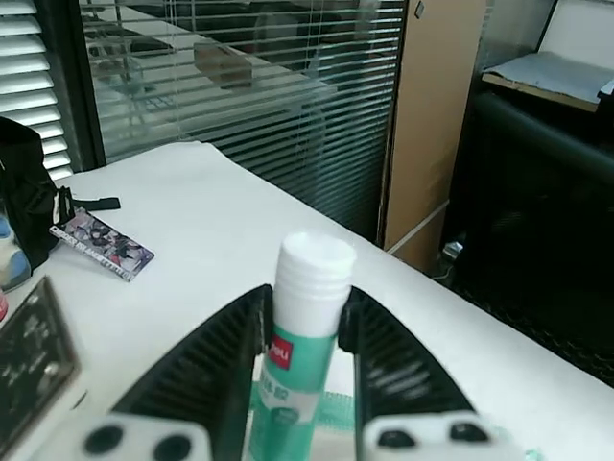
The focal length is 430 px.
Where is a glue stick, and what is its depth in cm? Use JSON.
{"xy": [312, 287], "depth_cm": 12.7}
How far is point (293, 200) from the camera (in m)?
0.664
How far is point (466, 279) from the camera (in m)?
0.735
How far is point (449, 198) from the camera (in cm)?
162.8
